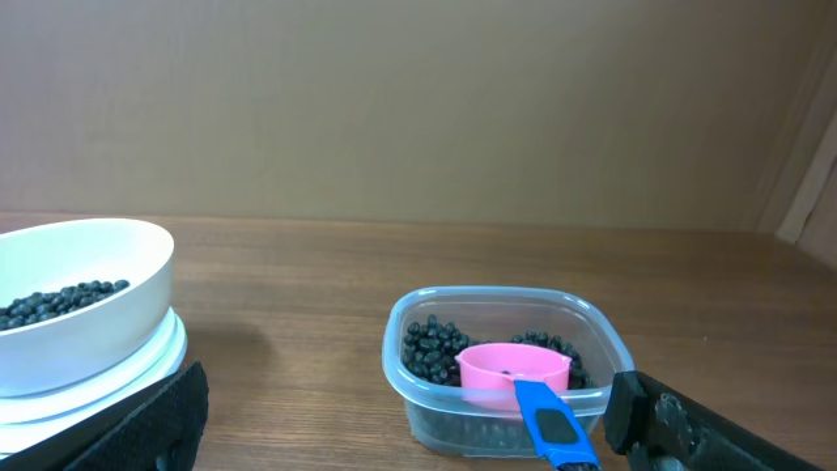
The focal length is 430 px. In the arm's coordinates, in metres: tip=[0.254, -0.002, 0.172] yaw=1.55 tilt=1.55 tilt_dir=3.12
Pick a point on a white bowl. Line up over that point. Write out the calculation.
White bowl: pixel (56, 255)
Where the gripper would land: below the picture
Error right in the picture ≈ -0.304 m
Error up in the picture ≈ 0.244 m
Picture right, in the arm's axes = (cos(yaw), sin(yaw)) = (cos(1.55), sin(1.55)) = (0.021, 1.000)
Picture up, in the arm's axes = (-sin(yaw), cos(yaw)) = (-1.000, 0.021)
Move = error right × picture right + error up × picture up = -0.304 × (0.021, 1.000) + 0.244 × (-1.000, 0.021) = (-0.250, -0.299) m
Goal = tip + move = (0.254, -0.002) + (-0.250, -0.299) = (0.004, -0.301) m
Length of the move = √((-0.250)² + (-0.299)²) = 0.390 m
Lined up to begin with (within 0.02 m)? 0.390 ≥ 0.02, so no
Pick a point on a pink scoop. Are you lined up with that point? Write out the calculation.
Pink scoop: pixel (492, 360)
Where the gripper would land: below the picture
Error right in the picture ≈ 0.061 m
Error up in the picture ≈ 0.174 m
Picture right, in the arm's axes = (cos(yaw), sin(yaw)) = (cos(1.55), sin(1.55)) = (0.021, 1.000)
Picture up, in the arm's axes = (-sin(yaw), cos(yaw)) = (-1.000, 0.021)
Move = error right × picture right + error up × picture up = 0.061 × (0.021, 1.000) + 0.174 × (-1.000, 0.021) = (-0.173, 0.065) m
Goal = tip + move = (0.254, -0.002) + (-0.173, 0.065) = (0.081, 0.063) m
Length of the move = √((-0.173)² + 0.065²) = 0.185 m
Lined up (within 0.02 m)? 0.185 ≥ 0.02, so no
